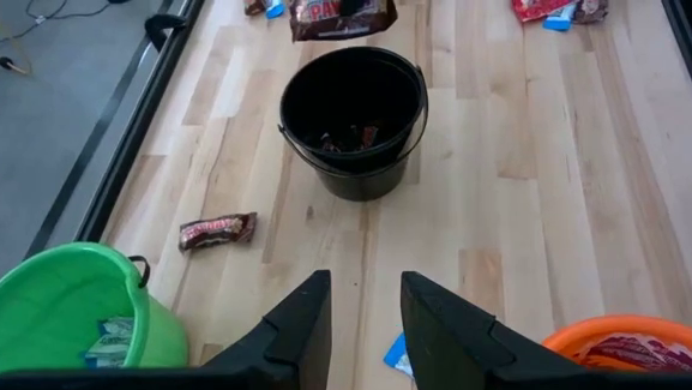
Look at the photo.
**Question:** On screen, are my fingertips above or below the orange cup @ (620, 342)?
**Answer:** In the camera image, the fingertips are above the orange cup @ (620, 342).

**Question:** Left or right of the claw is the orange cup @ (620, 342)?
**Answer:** The answer is right.

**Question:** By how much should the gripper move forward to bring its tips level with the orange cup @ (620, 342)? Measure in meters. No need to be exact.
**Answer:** Roughly 0.11 m.

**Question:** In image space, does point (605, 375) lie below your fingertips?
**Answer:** Yes.

